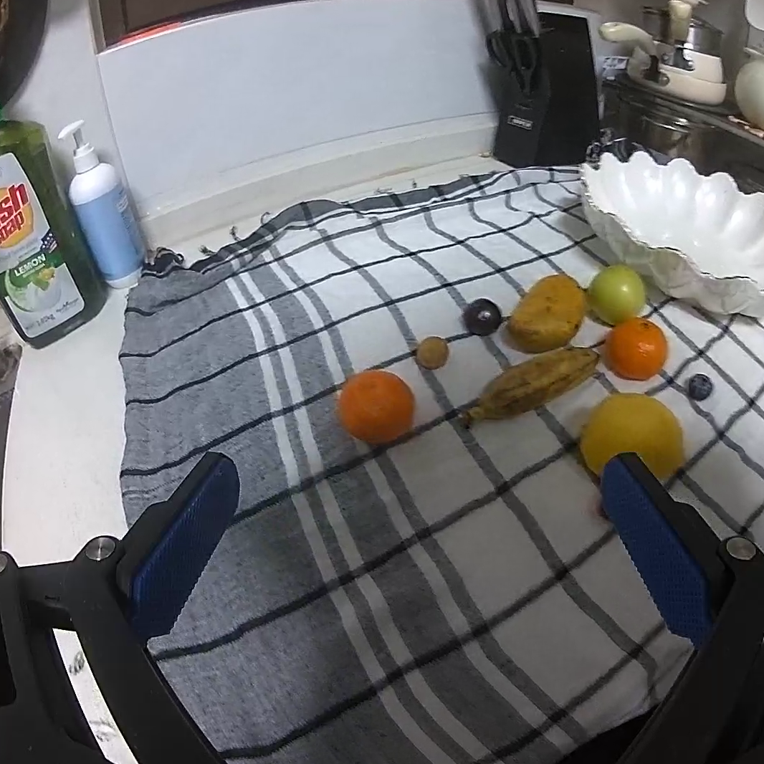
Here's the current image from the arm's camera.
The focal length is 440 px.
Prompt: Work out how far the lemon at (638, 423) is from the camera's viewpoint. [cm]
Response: Roughly 21.3 centimetres from the viewpoint.

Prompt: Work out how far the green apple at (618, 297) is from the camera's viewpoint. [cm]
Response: Roughly 31.8 centimetres from the viewpoint.

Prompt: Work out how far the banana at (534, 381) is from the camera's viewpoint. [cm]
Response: Roughly 27.0 centimetres from the viewpoint.

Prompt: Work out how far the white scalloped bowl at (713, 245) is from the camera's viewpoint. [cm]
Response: Roughly 43.4 centimetres from the viewpoint.

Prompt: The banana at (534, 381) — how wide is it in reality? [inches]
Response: 1.2 inches or so.

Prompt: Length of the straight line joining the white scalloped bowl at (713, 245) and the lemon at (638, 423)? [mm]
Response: Roughly 354 millimetres in a straight line.

